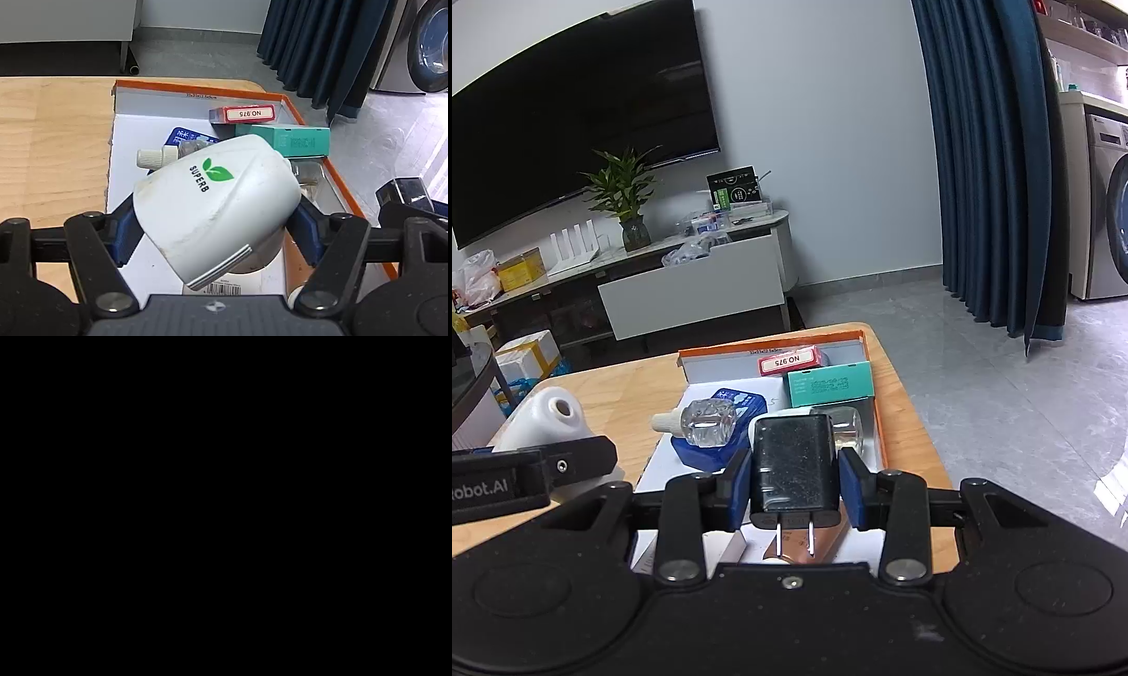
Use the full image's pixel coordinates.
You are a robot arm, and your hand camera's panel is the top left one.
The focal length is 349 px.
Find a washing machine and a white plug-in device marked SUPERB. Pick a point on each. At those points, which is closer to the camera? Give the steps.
Washing machine: pixel (438, 33), depth ≈ 146.6 cm
White plug-in device marked SUPERB: pixel (214, 206), depth ≈ 11.3 cm
Compare the depths: 11.3 < 146.6
Answer: white plug-in device marked SUPERB
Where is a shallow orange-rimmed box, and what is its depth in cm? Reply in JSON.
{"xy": [336, 180], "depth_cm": 34.4}
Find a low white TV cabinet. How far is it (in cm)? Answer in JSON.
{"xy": [47, 10], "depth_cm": 100.7}
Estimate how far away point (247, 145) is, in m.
0.131
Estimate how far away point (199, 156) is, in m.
0.132
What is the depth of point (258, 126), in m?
0.371
